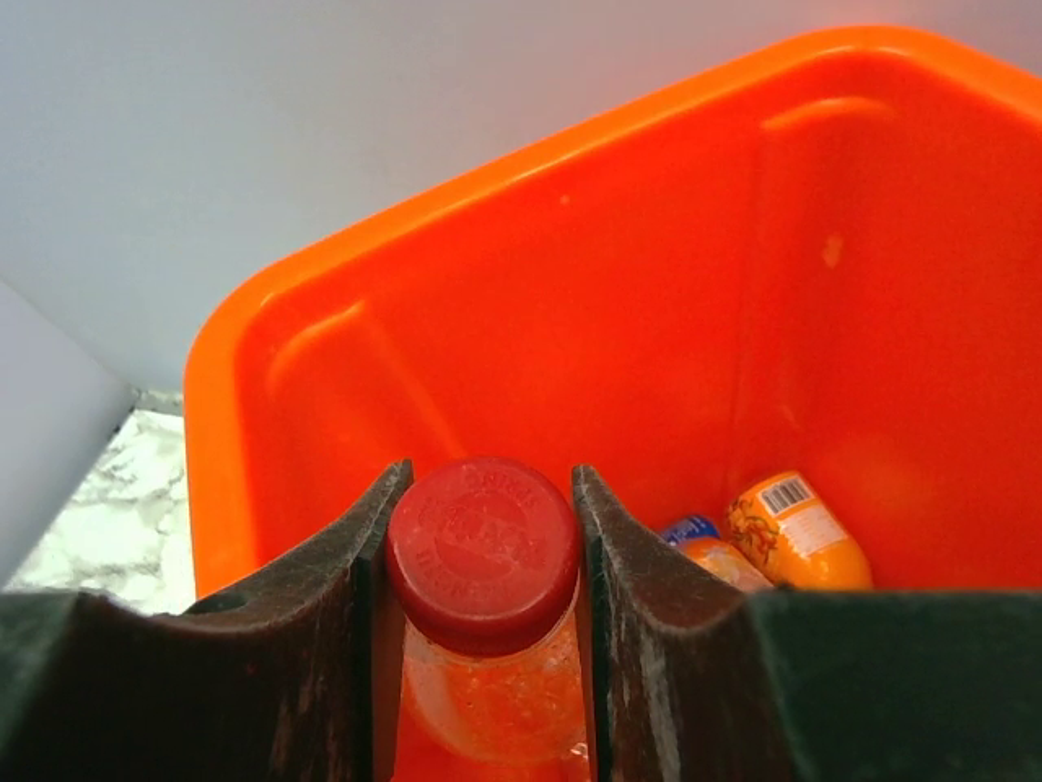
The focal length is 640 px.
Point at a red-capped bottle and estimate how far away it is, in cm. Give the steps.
Position in the image: (482, 536)
Edge pixels: (405, 613), (570, 610)
Size in pixels = sqrt((570 - 405)^2 + (613 - 610)^2) = 165 px
Physical size ≈ 2.7 cm
Depth = focal length * physical size / size in pixels = 640 * 2.7 / 165 = 10.5 cm
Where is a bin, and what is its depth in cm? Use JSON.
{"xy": [769, 267], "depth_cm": 31.0}
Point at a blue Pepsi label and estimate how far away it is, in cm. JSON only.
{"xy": [692, 528], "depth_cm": 46.6}
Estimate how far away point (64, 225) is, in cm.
53.6
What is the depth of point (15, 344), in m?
0.673
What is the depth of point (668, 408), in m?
0.367
